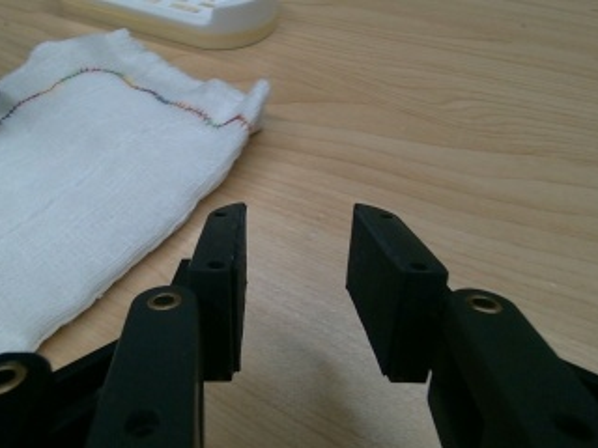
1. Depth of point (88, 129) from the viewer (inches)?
7.1 in, roughly.
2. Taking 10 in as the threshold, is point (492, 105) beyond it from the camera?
nope
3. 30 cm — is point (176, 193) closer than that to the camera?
yep
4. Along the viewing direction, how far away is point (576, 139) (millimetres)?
I'd say 194 mm.
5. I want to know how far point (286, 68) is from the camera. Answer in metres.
Maybe 0.226 m.
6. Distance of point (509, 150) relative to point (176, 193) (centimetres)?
Around 14.6 cm.
